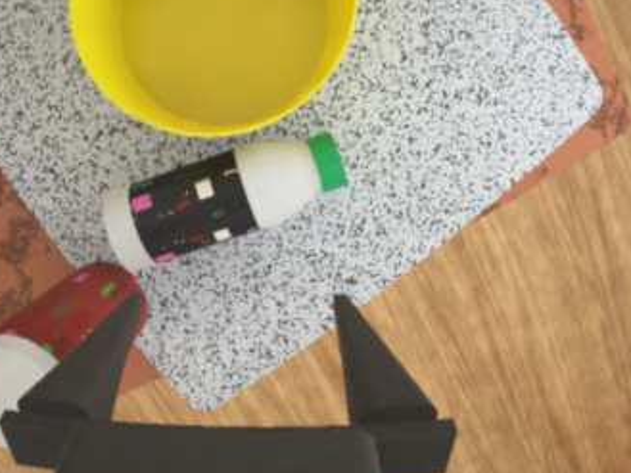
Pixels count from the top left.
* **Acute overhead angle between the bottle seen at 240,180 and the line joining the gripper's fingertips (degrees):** 18
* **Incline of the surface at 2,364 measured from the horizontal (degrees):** 0
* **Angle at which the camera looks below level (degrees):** 79
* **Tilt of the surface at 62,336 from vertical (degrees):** 0
